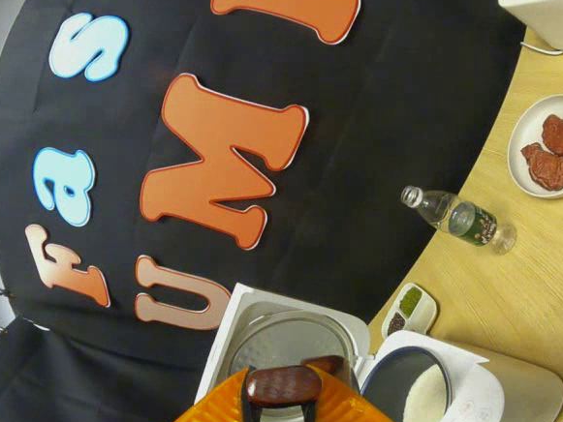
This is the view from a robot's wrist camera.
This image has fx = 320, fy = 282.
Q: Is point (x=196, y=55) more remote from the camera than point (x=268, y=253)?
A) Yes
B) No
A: B
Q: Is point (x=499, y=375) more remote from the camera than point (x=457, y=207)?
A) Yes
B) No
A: B
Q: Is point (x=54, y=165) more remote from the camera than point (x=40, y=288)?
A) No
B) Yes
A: A
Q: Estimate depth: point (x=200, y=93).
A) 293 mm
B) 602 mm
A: B
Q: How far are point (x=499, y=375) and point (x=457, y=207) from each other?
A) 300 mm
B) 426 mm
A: A
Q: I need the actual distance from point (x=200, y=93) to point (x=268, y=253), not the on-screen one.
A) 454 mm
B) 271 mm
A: A
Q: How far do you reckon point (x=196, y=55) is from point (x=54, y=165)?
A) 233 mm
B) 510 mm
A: B
